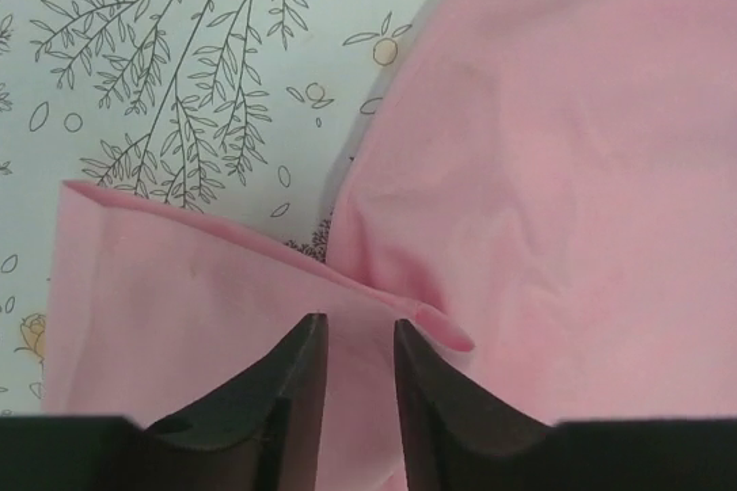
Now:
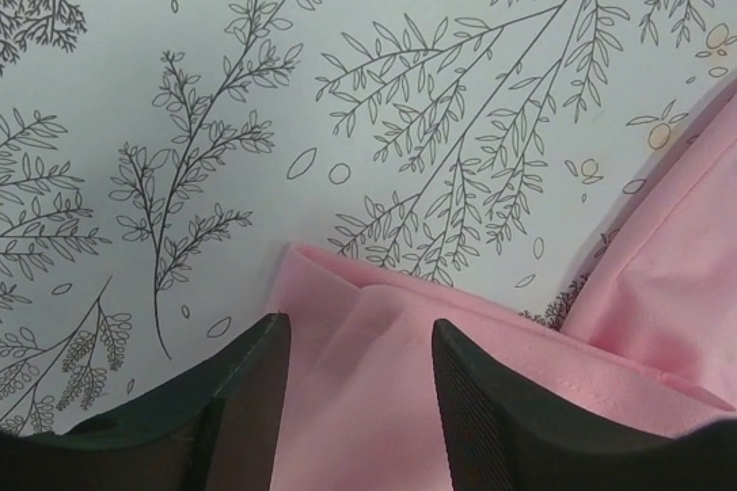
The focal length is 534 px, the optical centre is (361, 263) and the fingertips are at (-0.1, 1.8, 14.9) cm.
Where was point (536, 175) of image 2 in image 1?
[260, 105]
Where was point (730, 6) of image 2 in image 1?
out of view
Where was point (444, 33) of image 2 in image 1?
out of view
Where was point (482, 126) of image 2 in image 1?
[191, 65]
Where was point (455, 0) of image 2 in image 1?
out of view
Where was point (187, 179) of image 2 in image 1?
out of view
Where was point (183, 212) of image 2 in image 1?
out of view
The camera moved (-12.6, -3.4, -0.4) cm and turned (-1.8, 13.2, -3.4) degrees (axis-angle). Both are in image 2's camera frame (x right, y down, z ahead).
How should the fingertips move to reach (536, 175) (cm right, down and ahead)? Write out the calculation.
Match in image 1: (260, 105)
Lens distortion: small
Corrected for the turn = (260, 105) rotated by (1.8, -13.2, 3.4) degrees = (134, 64)
Shift in x = 134 - 536 = -402 px
Pixels from centre = 134 - 361 = -227 px
Depth = (focal length * move right - pixels from centre * move ahead) / shift = (534 * (-12.6) - (-227) * (-0.4)) / (-402) = (-6728.4 - 90.8) / (-402) = -6819.2 / (-402) = 17.0 cm
Right of the camera = (x - centre x) * depth / focal length = (536 - 361) * 17.0 / 534 = 5.6 cm
Down from the camera = (y - centre y) * depth / focal length = (175 - 263) * 17.0 / 534 = -2.8 cm
Offset = (right, down, depth) - fingertips = (5.6, -2.8, 17.0) - (-0.1, 1.8, 14.9) = (5.7, -4.6, 2.1) cm
Between the fingers? no
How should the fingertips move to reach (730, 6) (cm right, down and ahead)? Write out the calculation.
Match in image 1: out of view, so can't triangulate
Depth by eye ~ 16.3 cm
Right of the camera ~ 11.5 cm
Down from the camera ~ -8.0 cm
Offset = (right, down, depth) - fingertips = (11.5, -8.0, 16.3) - (-0.1, 1.8, 14.9) = (11.6, -9.8, 1.4) cm
Between the fingers? no
